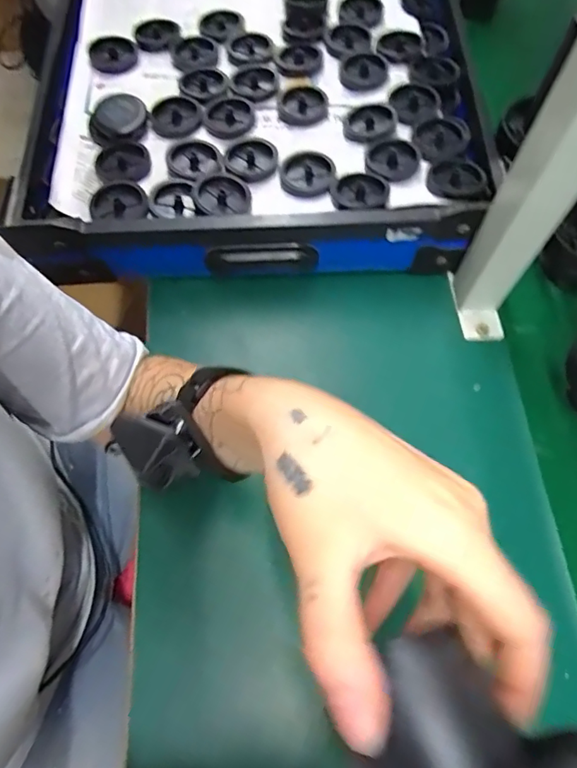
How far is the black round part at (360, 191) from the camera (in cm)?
46.4
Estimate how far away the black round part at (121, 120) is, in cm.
49.8
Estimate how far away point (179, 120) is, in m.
0.51
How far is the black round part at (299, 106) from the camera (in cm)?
52.2
